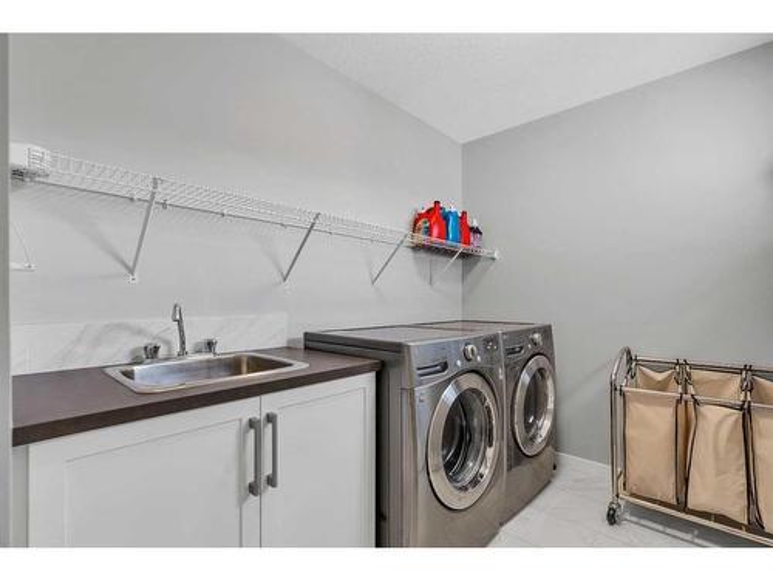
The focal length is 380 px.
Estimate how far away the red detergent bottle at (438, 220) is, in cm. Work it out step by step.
Endpoints: (435, 200), (438, 239)
Actual size ~ 28.2 cm
Apparent size = sqrt((438 - 435)**2 + (239 - 200)**2) = 39 px
Distance from the camera = focal length * actual size / apparent size = 380 * 28.2 / 39 = 274.8 cm
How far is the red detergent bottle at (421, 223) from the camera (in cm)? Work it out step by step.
Endpoints: (420, 208), (421, 235)
Actual size ~ 19.1 cm
Apparent size = sqrt((421 - 420)**2 + (235 - 208)**2) = 27 px
Distance from the camera = focal length * actual size / apparent size = 380 * 19.1 / 27 = 268.8 cm
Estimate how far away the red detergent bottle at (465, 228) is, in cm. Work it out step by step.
Endpoints: (464, 210), (465, 246)
Actual size ~ 27.2 cm
Apparent size = sqrt((465 - 464)**2 + (246 - 210)**2) = 36 px
Distance from the camera = focal length * actual size / apparent size = 380 * 27.2 / 36 = 287.1 cm
